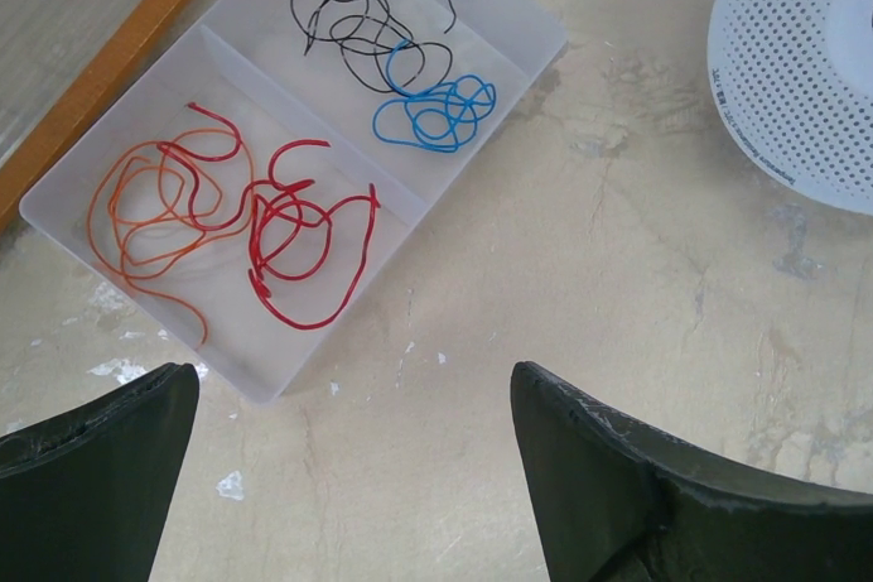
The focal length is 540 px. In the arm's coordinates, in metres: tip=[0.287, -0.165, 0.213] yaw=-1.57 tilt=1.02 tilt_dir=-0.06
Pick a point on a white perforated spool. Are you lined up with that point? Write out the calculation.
White perforated spool: at (819, 133)
Going straight down, the gripper lands at: (334, 382)
Offset right in the picture ≈ 0.273 m
Offset up in the picture ≈ 0.140 m
Picture right, in the arm's axes = (cos(yaw), sin(yaw)) = (cos(-1.57), sin(-1.57)) = (0.001, -1.000)
Picture up, in the arm's axes = (-sin(yaw), cos(yaw)) = (1.000, 0.001)
Move = offset right * picture right + offset up * picture up = 0.273 * (0.001, -1.000) + 0.140 * (1.000, 0.001) = (0.140, -0.273) m
Target = tip + move = (0.287, -0.165) + (0.140, -0.273) = (0.427, -0.438) m
Length of the move = sqrt(0.140^2 + (-0.273)^2) = 0.307 m
Lined up (within 0.02 m)? 0.307 >= 0.02, so no
